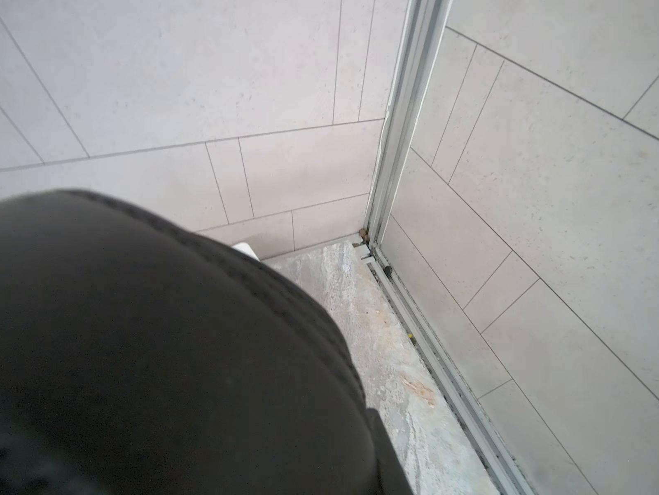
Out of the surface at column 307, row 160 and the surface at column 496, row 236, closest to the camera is the surface at column 496, row 236.
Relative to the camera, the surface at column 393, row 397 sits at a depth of 35.2 centimetres.
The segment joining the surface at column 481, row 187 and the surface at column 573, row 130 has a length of 9.7 centimetres.
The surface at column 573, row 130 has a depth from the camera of 21.6 centimetres.
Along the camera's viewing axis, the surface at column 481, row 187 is 30.7 centimetres out.
